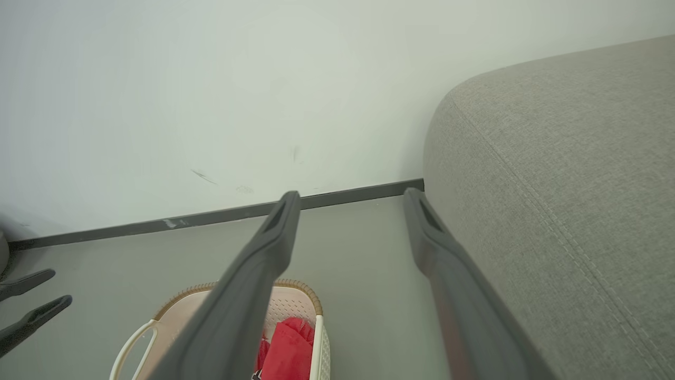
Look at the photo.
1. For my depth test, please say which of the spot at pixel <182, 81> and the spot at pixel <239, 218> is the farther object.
In terms of distance to the camera, between the spot at pixel <182, 81> and the spot at pixel <239, 218> the larger belongs to the spot at pixel <239, 218>.
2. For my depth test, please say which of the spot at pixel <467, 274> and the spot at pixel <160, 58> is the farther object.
In terms of distance to the camera, between the spot at pixel <467, 274> and the spot at pixel <160, 58> the larger belongs to the spot at pixel <160, 58>.
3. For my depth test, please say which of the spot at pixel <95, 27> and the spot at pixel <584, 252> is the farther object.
In terms of distance to the camera, between the spot at pixel <95, 27> and the spot at pixel <584, 252> the larger belongs to the spot at pixel <95, 27>.
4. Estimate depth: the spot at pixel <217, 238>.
The estimated depth of the spot at pixel <217, 238> from the camera is 73.0 centimeters.
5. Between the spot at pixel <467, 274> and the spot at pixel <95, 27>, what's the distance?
The 3D distance between the spot at pixel <467, 274> and the spot at pixel <95, 27> comes to 66.6 centimeters.
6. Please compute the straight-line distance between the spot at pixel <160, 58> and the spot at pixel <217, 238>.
Measured point to point, the spot at pixel <160, 58> and the spot at pixel <217, 238> are 46.3 centimeters apart.
